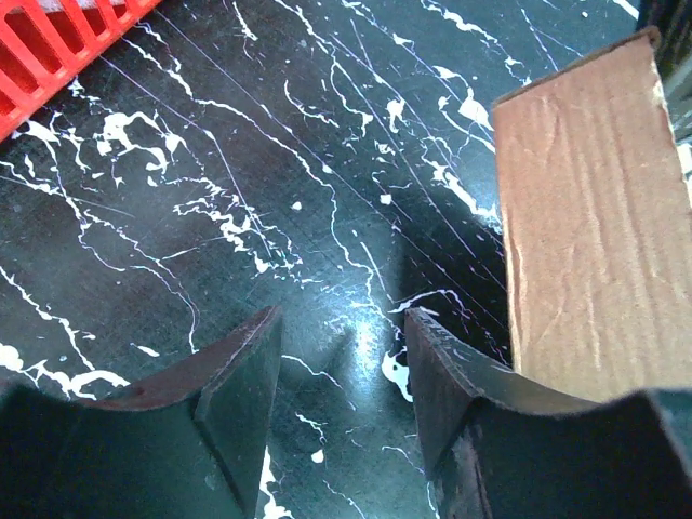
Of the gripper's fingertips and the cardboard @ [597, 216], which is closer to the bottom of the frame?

The gripper's fingertips are closer to the bottom edge than the cardboard @ [597, 216].

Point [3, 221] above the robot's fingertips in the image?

Yes.

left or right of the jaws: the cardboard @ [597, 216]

The cardboard @ [597, 216]? right.

